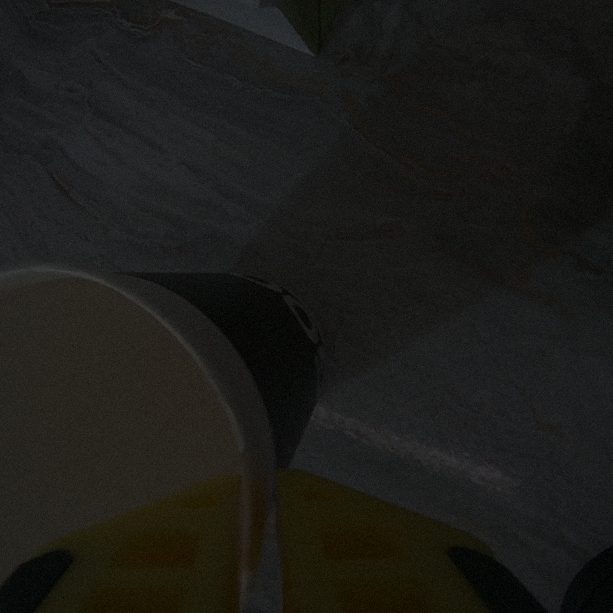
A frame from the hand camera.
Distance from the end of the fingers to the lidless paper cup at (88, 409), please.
3.0 inches

